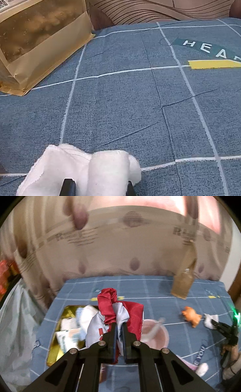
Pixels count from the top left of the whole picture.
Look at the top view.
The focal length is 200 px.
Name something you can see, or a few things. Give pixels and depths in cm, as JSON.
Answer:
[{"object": "blue checked bedspread", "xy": [211, 117], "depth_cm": 16.1}, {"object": "kraft snack bag", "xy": [17, 7], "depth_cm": 20.1}]

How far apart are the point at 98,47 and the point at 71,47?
0.041 m

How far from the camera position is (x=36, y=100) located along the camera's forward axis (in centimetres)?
21.6

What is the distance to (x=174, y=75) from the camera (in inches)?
8.37

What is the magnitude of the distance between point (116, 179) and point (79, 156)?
0.037m

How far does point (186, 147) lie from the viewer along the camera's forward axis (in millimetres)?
141

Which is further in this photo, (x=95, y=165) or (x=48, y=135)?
(x=48, y=135)

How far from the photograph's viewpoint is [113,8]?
0.344 m

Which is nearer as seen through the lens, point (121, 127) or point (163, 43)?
point (121, 127)

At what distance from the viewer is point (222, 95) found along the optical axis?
7.11 inches

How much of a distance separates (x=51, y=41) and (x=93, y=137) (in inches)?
6.29

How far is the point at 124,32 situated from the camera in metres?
0.321

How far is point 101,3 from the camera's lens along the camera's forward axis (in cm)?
33.6

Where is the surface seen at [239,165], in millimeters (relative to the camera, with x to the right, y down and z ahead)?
(88, 43, 122)

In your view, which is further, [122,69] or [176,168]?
[122,69]

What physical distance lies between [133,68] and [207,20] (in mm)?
220

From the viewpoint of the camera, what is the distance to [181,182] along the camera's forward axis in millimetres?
120

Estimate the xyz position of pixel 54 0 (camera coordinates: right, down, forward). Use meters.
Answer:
(-0.085, -0.140, 0.248)
